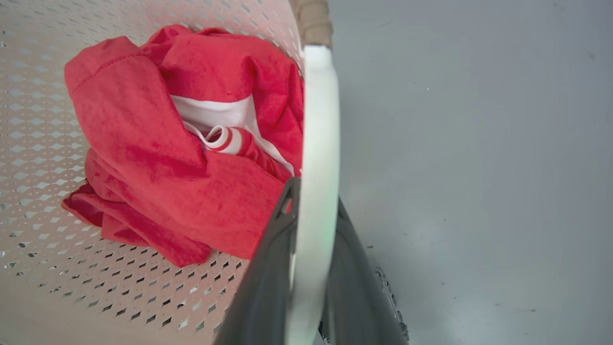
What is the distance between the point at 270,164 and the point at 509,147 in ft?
0.88

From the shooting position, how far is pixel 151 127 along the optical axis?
172 mm

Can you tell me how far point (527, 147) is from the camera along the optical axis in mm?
259

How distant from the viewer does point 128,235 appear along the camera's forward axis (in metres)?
0.24

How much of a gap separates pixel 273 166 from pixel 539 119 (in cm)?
30.1

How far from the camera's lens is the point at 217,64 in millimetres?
194

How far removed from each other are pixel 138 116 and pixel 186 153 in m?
0.04

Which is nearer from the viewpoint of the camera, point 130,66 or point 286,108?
point 130,66

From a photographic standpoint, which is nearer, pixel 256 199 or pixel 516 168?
pixel 256 199

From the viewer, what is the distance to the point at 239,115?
204mm

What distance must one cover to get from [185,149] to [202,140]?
0.052 feet

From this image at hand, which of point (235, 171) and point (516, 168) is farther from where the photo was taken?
point (516, 168)

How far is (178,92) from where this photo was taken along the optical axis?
0.19 meters

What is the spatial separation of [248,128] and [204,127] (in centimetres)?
3.6

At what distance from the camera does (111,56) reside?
0.562ft

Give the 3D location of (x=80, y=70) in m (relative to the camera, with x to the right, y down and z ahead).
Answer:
(-0.165, -0.072, 0.170)

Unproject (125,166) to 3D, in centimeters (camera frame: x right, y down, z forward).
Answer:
(-13.2, -0.2, 17.3)

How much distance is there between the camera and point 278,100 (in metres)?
0.22

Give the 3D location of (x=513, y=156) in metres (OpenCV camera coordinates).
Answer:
(0.237, -0.013, 0.261)

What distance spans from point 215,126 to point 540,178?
351 millimetres

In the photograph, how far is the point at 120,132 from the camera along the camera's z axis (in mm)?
171
